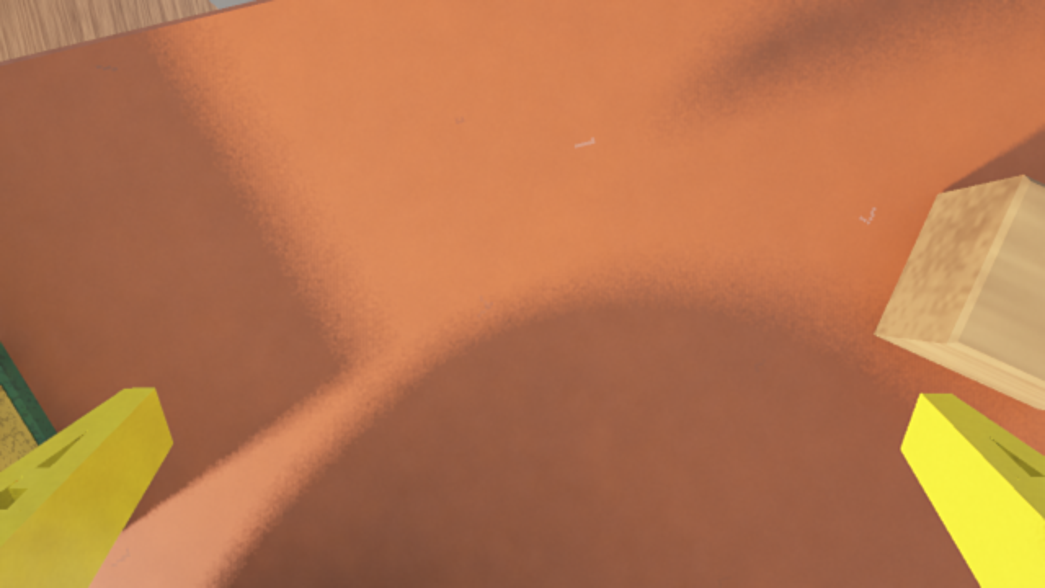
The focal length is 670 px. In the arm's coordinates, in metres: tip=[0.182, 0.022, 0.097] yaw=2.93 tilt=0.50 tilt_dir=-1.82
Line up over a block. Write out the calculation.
Block: pixel (978, 288)
Going straight down, the gripper lands at: (529, 373)
Gap right in the picture: about 0.082 m
Gap up in the picture: about 0.020 m
Picture right, in the arm's axes = (cos(yaw), sin(yaw)) = (cos(2.93), sin(2.93)) = (-0.978, 0.210)
Picture up, in the arm's axes = (-sin(yaw), cos(yaw)) = (-0.210, -0.978)
Move = gap right * picture right + gap up * picture up = 0.082 * (-0.978, 0.210) + 0.020 * (-0.210, -0.978) = (-0.084, -0.002) m
Goal = tip + move = (0.182, 0.022) + (-0.084, -0.002) = (0.098, 0.020) m
Length of the move = sqrt((-0.084)^2 + (-0.002)^2) = 0.084 m
Lined up before the move (within 0.02 m)? 0.084 >= 0.02, so no
